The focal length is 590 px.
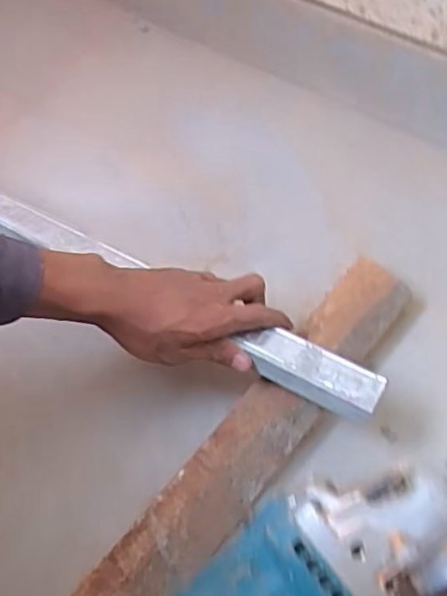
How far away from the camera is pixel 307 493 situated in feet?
0.871

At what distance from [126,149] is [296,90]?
19.4 cm

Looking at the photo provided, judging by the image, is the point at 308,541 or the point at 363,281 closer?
the point at 308,541

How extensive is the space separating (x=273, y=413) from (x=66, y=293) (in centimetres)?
18.7

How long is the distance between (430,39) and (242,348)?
0.337m

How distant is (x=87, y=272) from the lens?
15.02 inches

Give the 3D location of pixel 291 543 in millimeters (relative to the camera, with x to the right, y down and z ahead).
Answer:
(30, 107, 256)

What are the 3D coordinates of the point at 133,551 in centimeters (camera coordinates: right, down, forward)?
(-6.2, 17.7, 40.3)

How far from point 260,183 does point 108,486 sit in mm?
326

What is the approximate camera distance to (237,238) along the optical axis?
574 millimetres

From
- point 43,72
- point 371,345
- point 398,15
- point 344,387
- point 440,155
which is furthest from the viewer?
point 43,72

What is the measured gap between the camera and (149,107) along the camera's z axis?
0.666 metres

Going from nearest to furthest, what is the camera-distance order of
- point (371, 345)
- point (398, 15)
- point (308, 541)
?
point (308, 541)
point (371, 345)
point (398, 15)

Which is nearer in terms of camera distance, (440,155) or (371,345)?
(371,345)

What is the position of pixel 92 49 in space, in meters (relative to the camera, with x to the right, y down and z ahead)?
(-0.157, -0.297, 0.711)

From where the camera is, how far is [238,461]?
438 mm

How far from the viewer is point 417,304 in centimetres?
53.0

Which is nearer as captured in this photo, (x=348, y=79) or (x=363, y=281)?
(x=363, y=281)

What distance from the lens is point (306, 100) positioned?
64.0cm

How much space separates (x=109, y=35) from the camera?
0.719 metres

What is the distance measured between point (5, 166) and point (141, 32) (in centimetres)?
24.7

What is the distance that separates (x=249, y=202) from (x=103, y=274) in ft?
0.797

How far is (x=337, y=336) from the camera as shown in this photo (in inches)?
19.34
